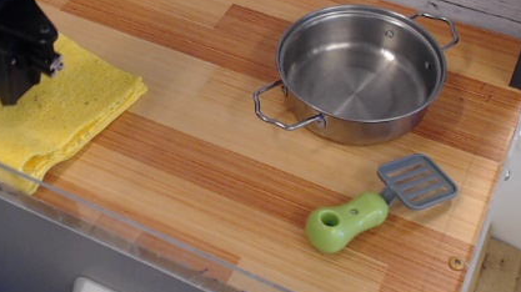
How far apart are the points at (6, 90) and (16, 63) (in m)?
0.03
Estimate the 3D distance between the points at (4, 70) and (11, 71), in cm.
0.5
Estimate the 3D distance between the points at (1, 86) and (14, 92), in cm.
0.8
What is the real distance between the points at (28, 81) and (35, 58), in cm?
4.2
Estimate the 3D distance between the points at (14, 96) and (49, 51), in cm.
4.6
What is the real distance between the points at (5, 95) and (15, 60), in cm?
3.6
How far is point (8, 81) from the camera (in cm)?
41.1
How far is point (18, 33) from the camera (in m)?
0.39
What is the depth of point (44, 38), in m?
0.38
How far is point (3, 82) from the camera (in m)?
0.41
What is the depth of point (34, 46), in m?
0.40
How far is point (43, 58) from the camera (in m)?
0.40
